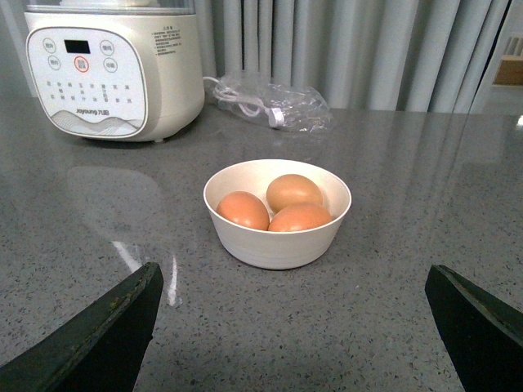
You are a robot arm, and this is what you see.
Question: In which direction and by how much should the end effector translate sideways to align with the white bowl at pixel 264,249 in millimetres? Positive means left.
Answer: +7

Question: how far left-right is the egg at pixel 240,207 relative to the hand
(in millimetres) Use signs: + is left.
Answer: +25

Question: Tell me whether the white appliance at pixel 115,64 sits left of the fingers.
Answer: Yes

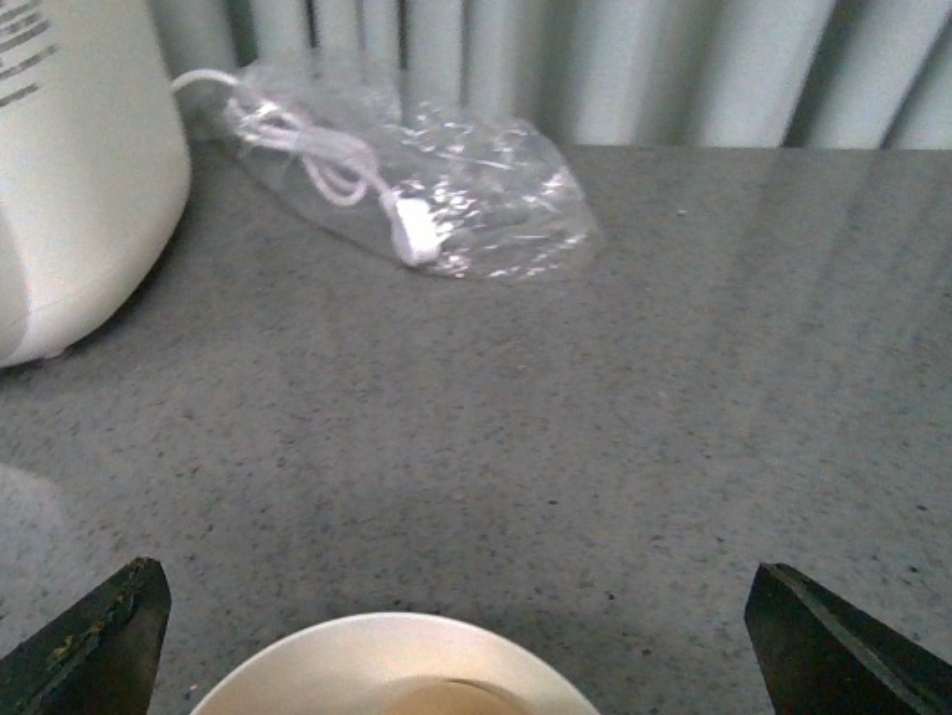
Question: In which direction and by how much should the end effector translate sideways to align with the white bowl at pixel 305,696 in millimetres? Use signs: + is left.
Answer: +29

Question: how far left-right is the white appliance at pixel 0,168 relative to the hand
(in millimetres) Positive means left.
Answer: +149

